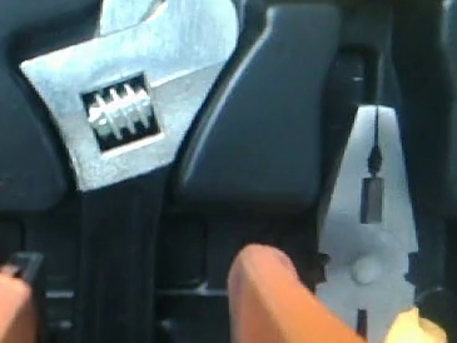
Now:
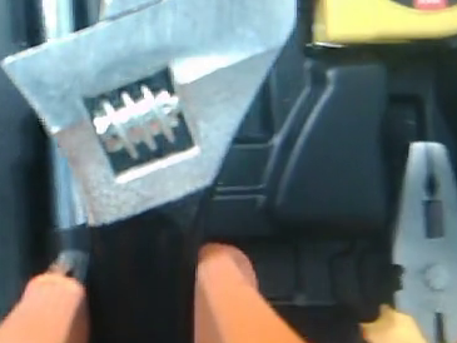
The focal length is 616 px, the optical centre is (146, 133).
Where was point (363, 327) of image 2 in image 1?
hidden
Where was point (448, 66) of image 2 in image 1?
[411, 11]
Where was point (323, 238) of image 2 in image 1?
[239, 218]
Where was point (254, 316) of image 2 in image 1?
on the gripper
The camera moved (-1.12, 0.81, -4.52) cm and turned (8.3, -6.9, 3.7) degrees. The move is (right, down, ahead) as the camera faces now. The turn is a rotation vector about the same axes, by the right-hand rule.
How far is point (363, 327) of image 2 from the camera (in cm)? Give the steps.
In image 1: hidden, so can't triangulate
Depth by eye: about 18.9 cm
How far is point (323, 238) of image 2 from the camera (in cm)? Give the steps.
In image 1: (239, 218)
Lens distortion: small
With the camera's turn undone = (239, 218) rotated by (-8.3, 6.9, -3.7) degrees = (330, 306)
Shift in y = 306 - 238 = 68 px
Pixels from centre = 306 - 133 = 173 px
Depth = (focal length * move down - pixels from centre * move ahead) / shift = (616 * 0.81 - 173 * (-4.52)) / 68 = (498.96 - (-781.96)) / 68 = 1280.92 / 68 = 18.8 cm
